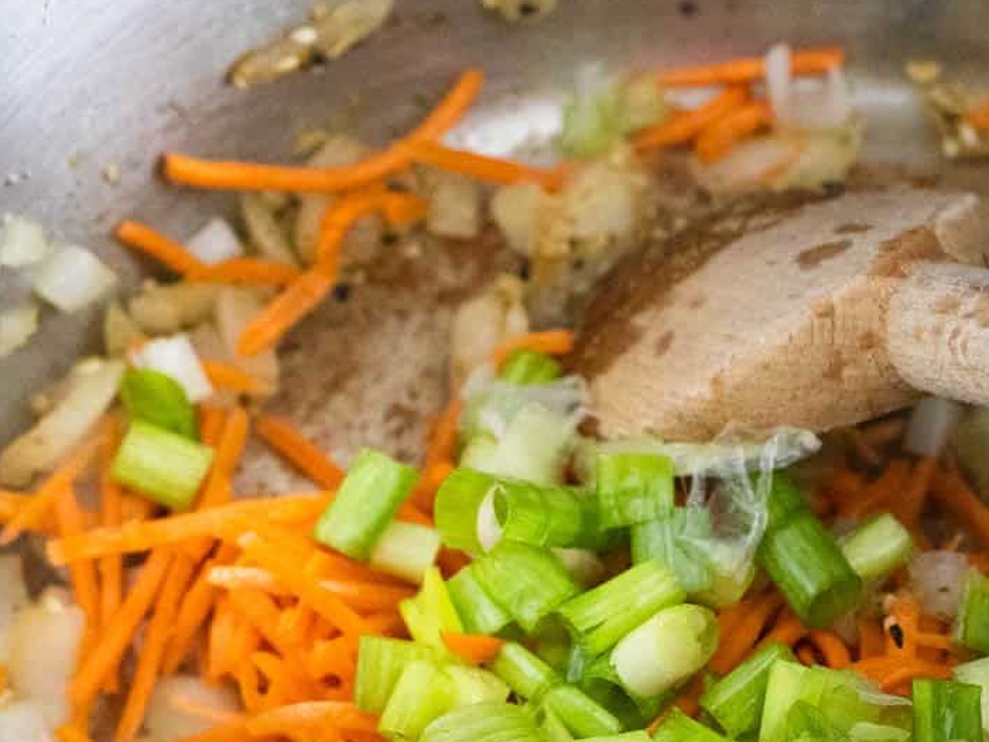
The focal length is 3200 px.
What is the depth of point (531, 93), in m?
0.539
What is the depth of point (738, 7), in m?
0.536
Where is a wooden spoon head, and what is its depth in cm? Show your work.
Position in the image: (765, 318)
Endpoints: (591, 389), (982, 226)
Span in the image = √((982 − 591)² + (389 − 226)²) = 424 px
Physical span ≈ 6.2 cm
Depth = focal length × physical span / span in the image = 3200 × 6.2 / 424 = 46.8 cm
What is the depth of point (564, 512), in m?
0.461
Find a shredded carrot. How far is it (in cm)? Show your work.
Position in the image: (752, 68)
Endpoints: (654, 79), (845, 55)
Span in the image = √((845 − 654)² + (79 − 55)²) = 193 px
Physical span ≈ 3.2 cm
Depth = focal length × physical span / span in the image = 3200 × 3.2 / 193 = 53.1 cm
